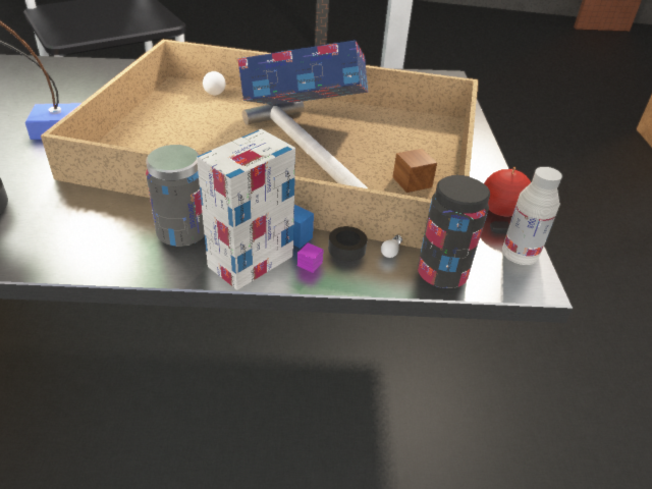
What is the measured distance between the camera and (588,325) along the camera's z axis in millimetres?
1544

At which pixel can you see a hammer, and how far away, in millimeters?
[301,138], 938 millimeters

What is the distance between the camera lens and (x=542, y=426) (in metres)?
1.298

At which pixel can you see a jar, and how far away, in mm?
(453, 230), 655 mm

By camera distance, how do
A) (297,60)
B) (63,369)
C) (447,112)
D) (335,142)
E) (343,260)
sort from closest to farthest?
1. (343,260)
2. (297,60)
3. (335,142)
4. (447,112)
5. (63,369)

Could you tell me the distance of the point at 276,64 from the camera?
0.823 m

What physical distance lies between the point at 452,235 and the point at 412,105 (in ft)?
1.579

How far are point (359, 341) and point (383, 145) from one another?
62.9cm

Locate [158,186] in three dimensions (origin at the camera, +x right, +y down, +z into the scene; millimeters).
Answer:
(-203, -70, 687)

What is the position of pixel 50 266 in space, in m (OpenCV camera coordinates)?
(-0.347, 0.028, 0.708)

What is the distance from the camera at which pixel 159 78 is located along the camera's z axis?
110.9 cm

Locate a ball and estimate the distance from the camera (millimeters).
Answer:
[214, 83], 1063 millimeters

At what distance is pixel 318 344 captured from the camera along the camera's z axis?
1.437 meters

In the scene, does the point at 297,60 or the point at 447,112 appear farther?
the point at 447,112

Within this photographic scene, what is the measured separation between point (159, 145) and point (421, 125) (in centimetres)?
45.7

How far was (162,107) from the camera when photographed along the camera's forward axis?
3.428ft

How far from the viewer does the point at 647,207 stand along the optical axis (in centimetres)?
198.4

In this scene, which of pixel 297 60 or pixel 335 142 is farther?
pixel 335 142

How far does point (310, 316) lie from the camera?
1.510m

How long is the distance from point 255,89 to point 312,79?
0.278 feet
